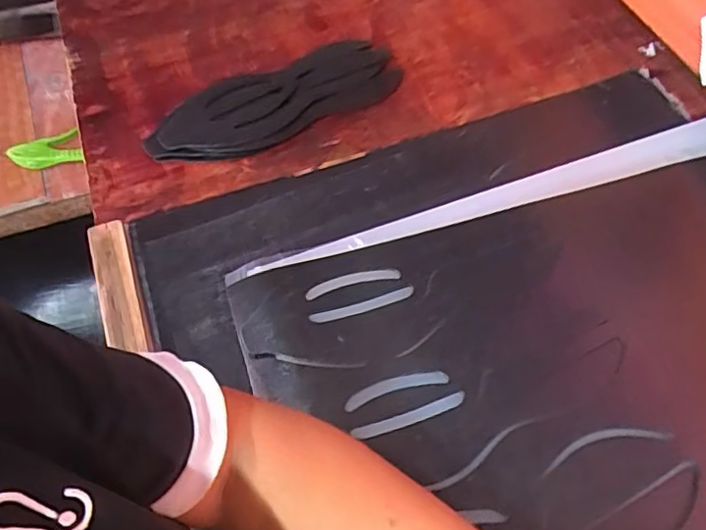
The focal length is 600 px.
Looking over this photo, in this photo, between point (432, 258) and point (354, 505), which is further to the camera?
point (432, 258)

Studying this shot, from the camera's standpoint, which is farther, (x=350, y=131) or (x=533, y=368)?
(x=350, y=131)

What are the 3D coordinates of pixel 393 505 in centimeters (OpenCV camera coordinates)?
(2.2, 13.3, 33.1)

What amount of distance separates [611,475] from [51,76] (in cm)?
101.6

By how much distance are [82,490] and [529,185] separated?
1.546 feet

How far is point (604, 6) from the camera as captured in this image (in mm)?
761

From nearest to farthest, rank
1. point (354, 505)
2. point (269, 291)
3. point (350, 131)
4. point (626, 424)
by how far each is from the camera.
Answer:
1. point (354, 505)
2. point (626, 424)
3. point (269, 291)
4. point (350, 131)

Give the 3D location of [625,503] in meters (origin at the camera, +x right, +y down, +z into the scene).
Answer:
(0.188, 0.165, 0.425)

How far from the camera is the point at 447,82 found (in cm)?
69.7

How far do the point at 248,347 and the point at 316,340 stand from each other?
56 mm

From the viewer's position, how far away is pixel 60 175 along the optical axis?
0.894m

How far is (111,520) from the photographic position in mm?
214

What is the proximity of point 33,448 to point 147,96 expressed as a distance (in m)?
0.567

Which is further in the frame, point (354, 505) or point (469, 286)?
point (469, 286)

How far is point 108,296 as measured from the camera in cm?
52.3

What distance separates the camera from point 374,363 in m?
0.477

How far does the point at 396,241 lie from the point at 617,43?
1.351 feet

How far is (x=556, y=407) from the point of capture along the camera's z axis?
46.0cm

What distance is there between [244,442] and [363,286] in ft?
0.753

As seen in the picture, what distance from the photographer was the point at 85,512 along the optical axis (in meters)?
0.205

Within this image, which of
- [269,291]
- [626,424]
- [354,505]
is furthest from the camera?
[269,291]

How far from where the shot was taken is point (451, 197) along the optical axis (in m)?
0.577

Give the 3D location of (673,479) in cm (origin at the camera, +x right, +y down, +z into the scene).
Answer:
(22.3, 15.0, 43.1)
